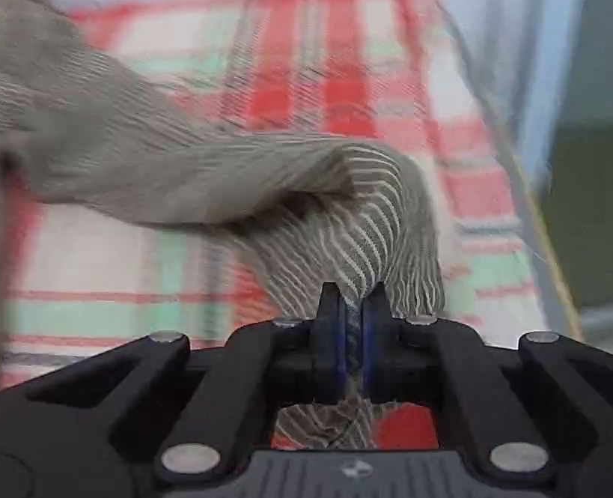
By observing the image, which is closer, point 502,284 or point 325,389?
point 325,389

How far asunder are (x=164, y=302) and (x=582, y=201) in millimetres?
621

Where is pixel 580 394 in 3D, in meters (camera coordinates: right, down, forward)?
(0.037, 0.021, 0.070)

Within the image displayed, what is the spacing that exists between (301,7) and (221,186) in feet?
0.834

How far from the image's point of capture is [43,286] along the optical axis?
26.3 cm

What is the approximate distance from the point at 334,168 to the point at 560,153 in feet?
1.737

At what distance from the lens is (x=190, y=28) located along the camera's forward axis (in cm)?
41.8

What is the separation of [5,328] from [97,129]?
0.131 meters

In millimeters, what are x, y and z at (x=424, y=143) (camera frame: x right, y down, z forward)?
(64, -57, 298)

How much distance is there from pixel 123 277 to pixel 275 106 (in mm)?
144

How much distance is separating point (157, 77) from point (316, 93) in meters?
0.121

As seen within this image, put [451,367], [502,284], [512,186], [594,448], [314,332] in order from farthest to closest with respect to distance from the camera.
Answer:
1. [512,186]
2. [502,284]
3. [314,332]
4. [451,367]
5. [594,448]

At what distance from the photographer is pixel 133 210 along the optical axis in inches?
11.19

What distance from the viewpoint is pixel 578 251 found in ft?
2.496

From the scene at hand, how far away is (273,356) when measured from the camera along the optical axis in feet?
0.310

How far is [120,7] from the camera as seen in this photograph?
46.5 centimetres

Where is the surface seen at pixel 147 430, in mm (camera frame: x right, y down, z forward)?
(-23, 27, 76)

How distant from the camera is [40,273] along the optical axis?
10.59 inches

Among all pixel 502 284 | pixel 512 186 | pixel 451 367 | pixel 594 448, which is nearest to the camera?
pixel 594 448

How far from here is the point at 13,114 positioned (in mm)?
312

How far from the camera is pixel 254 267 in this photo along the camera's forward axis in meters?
0.249

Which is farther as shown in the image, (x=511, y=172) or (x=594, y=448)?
(x=511, y=172)

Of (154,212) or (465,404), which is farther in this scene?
(154,212)
